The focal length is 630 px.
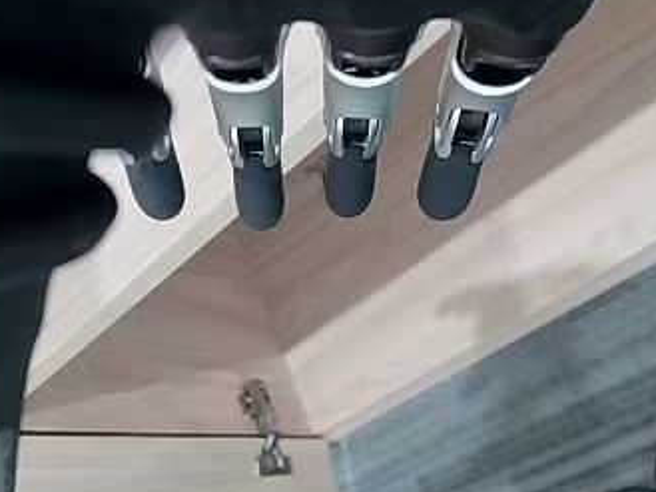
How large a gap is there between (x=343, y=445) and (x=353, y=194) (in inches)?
22.60

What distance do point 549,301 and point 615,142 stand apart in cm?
14.0

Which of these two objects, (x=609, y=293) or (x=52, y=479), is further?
(x=609, y=293)

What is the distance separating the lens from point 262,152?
0.489 ft

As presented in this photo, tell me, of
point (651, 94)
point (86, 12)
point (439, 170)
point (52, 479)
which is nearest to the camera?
point (86, 12)

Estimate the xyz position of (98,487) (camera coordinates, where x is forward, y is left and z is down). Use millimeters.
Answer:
(420, 166, 175)

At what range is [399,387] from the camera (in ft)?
2.121

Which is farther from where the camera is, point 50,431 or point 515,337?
point 515,337

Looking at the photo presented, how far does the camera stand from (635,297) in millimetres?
620

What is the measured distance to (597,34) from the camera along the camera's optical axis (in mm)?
600

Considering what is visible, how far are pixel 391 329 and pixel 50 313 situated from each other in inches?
15.39

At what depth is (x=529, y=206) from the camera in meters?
0.610

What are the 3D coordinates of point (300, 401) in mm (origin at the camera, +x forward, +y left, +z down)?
(681, 28, 171)

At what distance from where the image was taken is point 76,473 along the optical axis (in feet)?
1.343

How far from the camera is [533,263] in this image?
0.608 m

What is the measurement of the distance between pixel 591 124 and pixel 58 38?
60.0cm

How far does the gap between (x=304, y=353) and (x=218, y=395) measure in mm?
128

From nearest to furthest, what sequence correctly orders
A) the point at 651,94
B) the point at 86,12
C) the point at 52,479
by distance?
the point at 86,12 → the point at 52,479 → the point at 651,94

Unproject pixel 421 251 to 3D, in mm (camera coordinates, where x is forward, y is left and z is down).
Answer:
(641, -90, 8)

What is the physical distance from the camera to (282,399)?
670mm

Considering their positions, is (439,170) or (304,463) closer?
(439,170)

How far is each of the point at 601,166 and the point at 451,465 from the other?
311mm

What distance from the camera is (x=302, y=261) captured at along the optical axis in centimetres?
69.3
